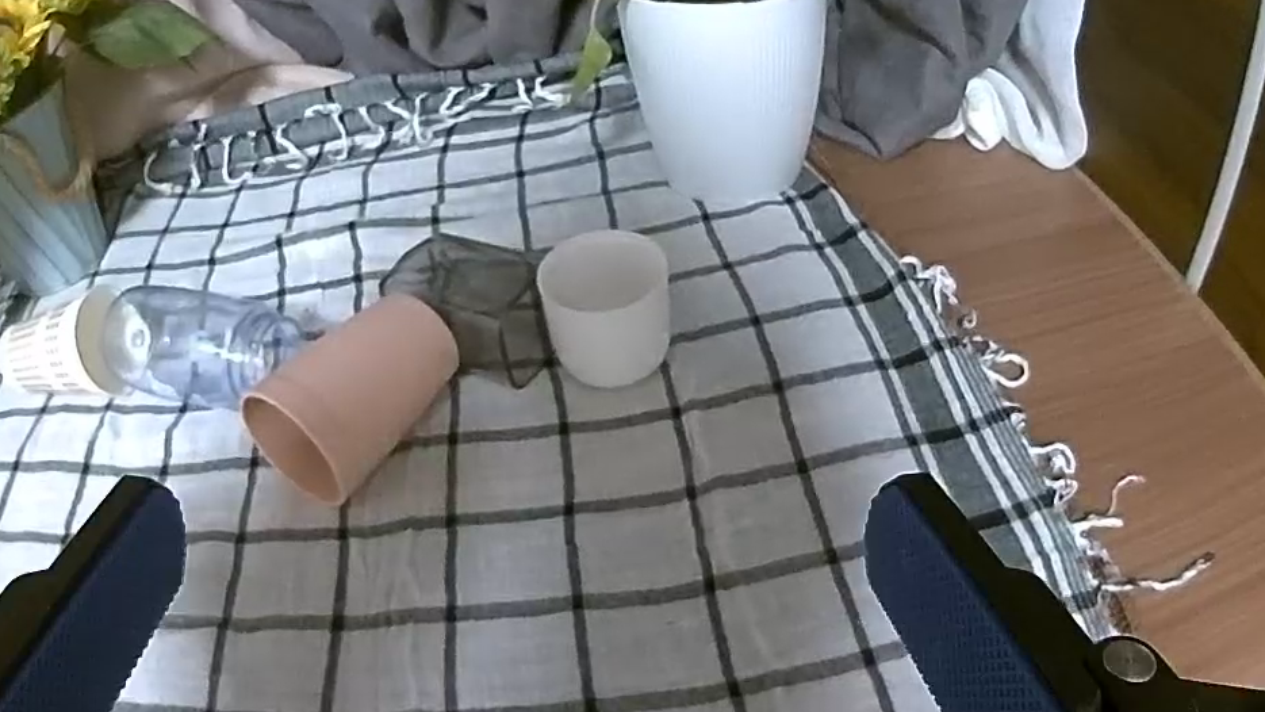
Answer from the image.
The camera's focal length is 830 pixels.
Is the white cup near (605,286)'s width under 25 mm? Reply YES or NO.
NO
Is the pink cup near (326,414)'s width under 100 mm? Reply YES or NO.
YES
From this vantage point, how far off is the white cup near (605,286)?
approximately 422 mm
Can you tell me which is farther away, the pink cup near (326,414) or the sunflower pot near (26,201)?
the sunflower pot
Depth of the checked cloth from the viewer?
approximately 304 mm
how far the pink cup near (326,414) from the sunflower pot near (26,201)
approximately 361 mm
